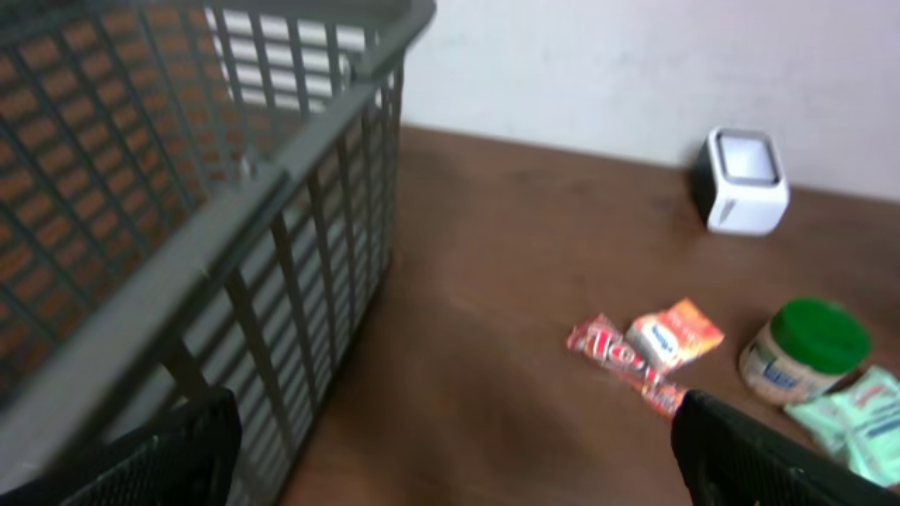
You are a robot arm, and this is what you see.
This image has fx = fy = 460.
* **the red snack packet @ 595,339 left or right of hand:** right
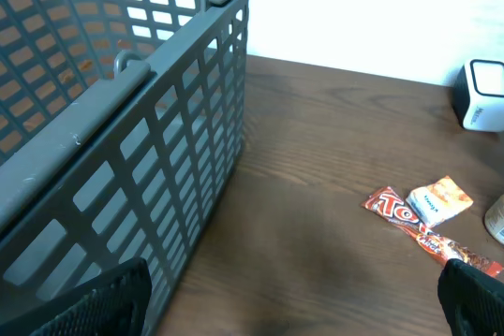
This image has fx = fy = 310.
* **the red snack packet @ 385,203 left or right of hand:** right
